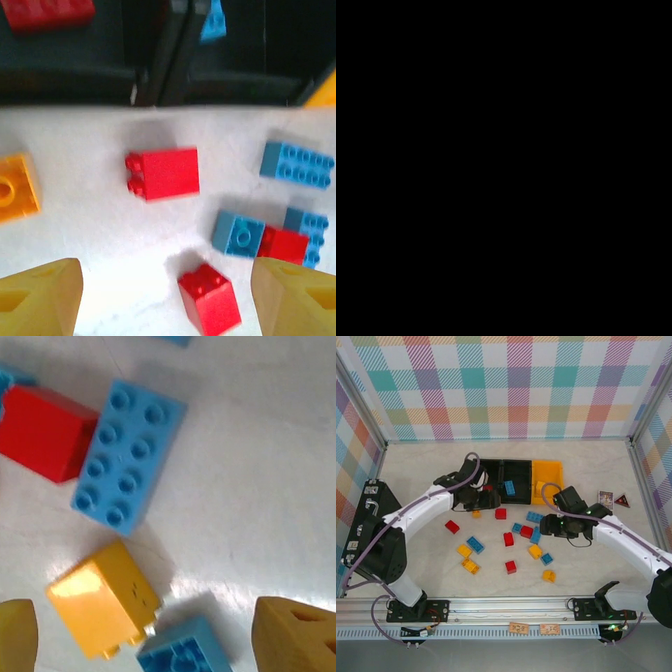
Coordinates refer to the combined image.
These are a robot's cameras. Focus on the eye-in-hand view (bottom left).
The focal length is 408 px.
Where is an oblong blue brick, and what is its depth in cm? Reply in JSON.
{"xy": [128, 456], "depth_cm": 17.7}
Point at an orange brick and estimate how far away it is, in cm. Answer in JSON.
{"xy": [102, 600], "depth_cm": 17.8}
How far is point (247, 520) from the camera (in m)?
0.184
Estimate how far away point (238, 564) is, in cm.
18.8
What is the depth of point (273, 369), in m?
0.172
